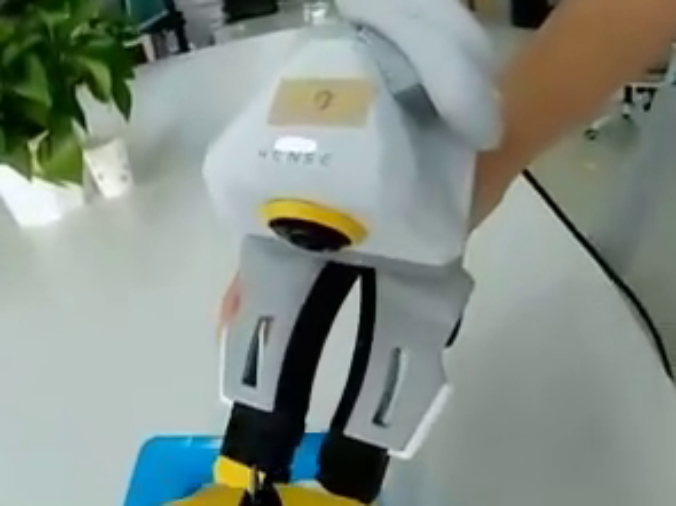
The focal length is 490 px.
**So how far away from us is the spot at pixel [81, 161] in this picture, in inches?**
Approximately 19.9 in.

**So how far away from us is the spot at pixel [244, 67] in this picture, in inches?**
Approximately 46.3 in.

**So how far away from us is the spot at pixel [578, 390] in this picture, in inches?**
Approximately 11.0 in.

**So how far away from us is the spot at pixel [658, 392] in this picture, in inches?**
Approximately 10.4 in.

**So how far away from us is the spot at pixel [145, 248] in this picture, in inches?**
Approximately 19.3 in.

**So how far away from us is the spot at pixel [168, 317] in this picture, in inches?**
Approximately 15.4 in.

